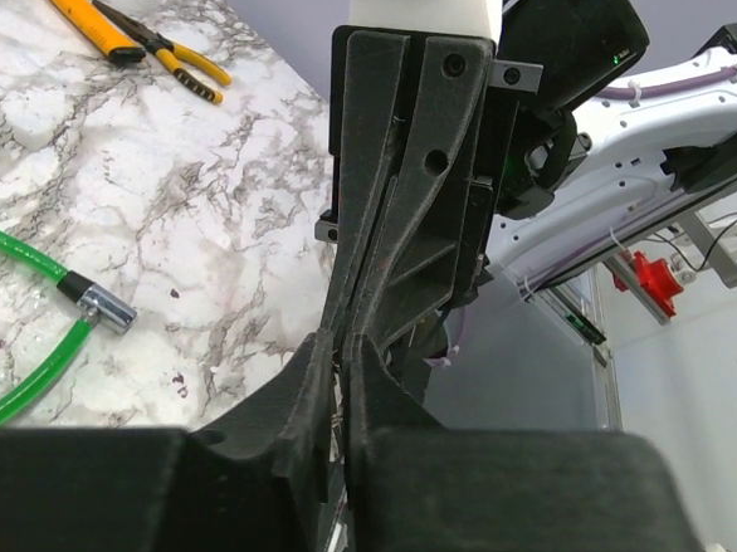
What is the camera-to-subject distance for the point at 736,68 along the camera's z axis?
0.38m

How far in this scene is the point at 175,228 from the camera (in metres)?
0.47

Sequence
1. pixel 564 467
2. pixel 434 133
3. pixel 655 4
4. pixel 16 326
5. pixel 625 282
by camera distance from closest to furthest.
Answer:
pixel 564 467 < pixel 434 133 < pixel 16 326 < pixel 655 4 < pixel 625 282

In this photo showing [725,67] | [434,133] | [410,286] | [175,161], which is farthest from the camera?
[175,161]

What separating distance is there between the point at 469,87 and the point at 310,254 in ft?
1.41

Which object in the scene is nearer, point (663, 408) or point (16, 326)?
point (16, 326)

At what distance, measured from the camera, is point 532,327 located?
0.86 metres

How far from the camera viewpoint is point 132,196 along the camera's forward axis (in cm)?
45.7

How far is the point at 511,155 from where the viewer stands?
0.968ft

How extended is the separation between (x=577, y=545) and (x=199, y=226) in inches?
19.75

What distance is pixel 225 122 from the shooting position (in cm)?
59.3

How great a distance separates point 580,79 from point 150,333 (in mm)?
359

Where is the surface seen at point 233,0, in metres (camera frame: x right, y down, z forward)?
(-0.203, -0.413, 0.735)

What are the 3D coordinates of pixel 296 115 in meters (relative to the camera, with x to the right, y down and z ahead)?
(-0.103, -0.228, 0.698)

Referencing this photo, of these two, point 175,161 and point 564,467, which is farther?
point 175,161

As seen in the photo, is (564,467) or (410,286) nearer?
(564,467)

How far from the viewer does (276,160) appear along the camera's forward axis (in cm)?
62.1

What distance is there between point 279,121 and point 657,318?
1202mm

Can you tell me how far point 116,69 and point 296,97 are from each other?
262 mm

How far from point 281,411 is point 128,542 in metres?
0.06

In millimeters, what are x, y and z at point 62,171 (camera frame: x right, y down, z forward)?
(-266, -91, 422)

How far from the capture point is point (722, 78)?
376mm

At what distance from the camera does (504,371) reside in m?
0.73
